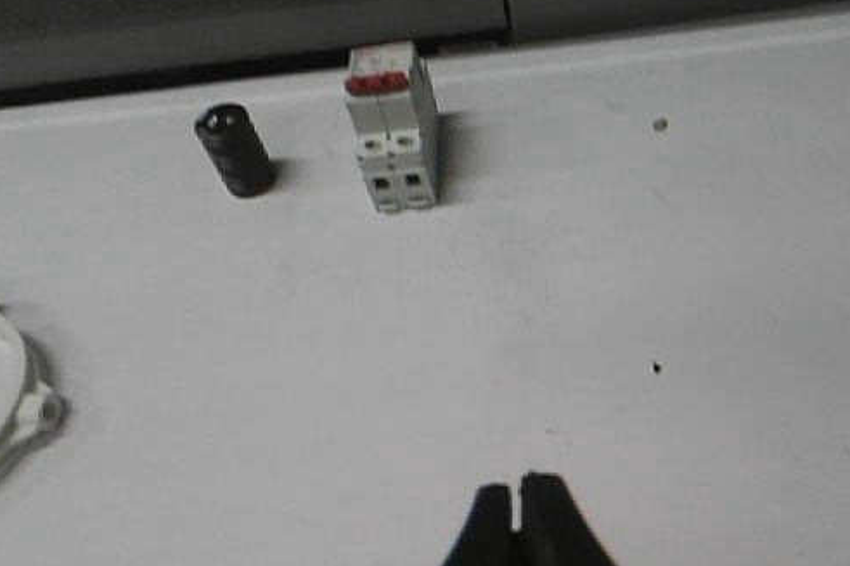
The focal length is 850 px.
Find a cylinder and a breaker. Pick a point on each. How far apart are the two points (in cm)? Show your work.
Cylinder: pixel (238, 149), depth ≈ 47.8 cm
Breaker: pixel (390, 128), depth ≈ 45.4 cm
Difference across the image ≈ 8.9 cm
Depth difference = 47.8 - 45.4 = 2.4 cm
Straight-line distance = √(difference across the image² + depth difference²) = √(8.9² + 2.4²) = 9.2 cm
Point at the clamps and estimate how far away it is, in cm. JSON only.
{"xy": [16, 397], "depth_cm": 40.8}
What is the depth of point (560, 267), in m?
0.44
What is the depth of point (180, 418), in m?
0.41
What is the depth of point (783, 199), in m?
0.45
